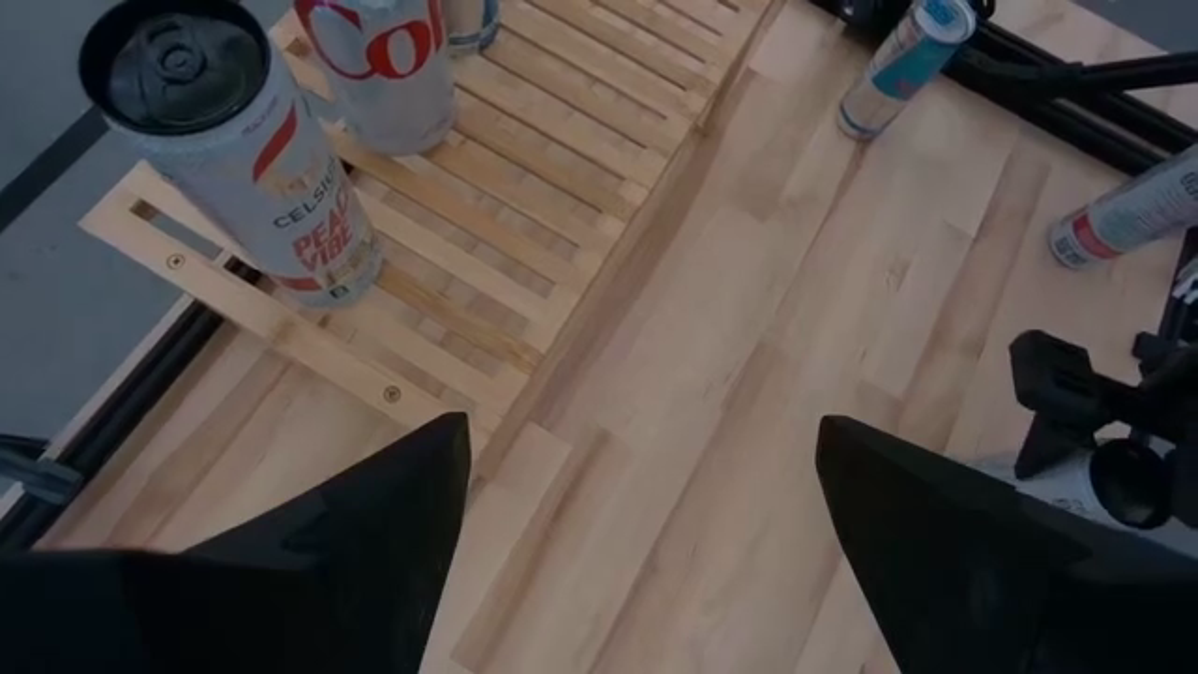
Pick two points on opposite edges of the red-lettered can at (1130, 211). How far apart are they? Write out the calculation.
Actual size ≈ 5.3 cm
Edges: (1118, 187), (1146, 242)
Size in the image = √((1146 - 1118)² + (242 - 187)²) = 62 px
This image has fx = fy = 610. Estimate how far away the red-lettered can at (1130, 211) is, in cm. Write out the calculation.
Distance = focal length · actual size / size in the image = 610 · 5.3 / 62 = 52.1 cm
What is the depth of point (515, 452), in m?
0.482
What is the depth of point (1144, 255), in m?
0.604
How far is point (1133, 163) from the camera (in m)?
0.624
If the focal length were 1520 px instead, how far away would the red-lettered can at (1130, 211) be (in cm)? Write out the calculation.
Distance = focal length · actual size / size in the image = 1520 · 5.3 / 62 = 129.9 cm
